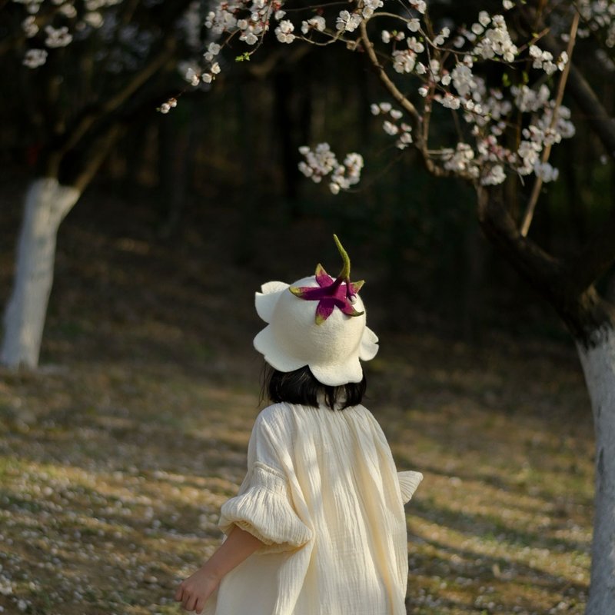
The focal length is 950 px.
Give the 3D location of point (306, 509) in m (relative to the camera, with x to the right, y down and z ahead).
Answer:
(0.00, 0.58, 2.70)

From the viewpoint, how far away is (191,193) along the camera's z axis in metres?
21.5

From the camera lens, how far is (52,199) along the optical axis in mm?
8688

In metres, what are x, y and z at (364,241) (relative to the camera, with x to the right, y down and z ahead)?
(0.89, -1.03, 14.66)

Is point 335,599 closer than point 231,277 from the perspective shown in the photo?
Yes

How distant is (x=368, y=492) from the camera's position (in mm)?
2844

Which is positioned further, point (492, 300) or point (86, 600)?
point (492, 300)

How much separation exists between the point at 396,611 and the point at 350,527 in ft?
0.94

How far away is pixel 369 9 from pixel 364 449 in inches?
71.7

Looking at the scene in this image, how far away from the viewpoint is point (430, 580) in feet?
17.9

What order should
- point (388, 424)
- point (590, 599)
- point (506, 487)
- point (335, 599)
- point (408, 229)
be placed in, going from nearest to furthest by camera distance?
point (335, 599), point (590, 599), point (506, 487), point (388, 424), point (408, 229)

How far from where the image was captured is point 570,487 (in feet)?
27.1

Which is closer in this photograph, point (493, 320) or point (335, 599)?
point (335, 599)

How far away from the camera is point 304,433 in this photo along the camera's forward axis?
2.75 metres

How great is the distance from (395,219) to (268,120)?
1312 cm

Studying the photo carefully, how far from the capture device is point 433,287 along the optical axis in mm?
15281

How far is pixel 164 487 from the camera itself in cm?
668

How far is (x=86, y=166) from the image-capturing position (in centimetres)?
862

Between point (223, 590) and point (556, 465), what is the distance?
6777 mm

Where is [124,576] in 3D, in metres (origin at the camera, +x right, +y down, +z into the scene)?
(-0.94, 1.37, 4.82)

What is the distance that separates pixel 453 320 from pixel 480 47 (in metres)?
10.7

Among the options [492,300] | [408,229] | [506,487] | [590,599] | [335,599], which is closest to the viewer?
[335,599]

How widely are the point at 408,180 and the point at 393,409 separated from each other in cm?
399
